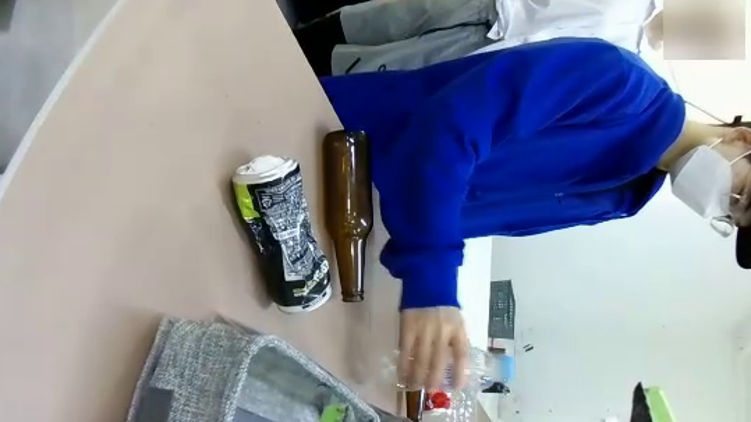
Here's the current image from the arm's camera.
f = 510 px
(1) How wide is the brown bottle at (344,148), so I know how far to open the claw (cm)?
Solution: 5.1 centimetres
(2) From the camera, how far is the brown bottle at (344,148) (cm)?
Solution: 53.9 centimetres
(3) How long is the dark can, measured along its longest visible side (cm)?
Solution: 13.7 centimetres
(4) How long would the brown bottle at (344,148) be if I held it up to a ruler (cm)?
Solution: 19.2 centimetres
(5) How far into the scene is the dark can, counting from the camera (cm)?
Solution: 38.1 centimetres
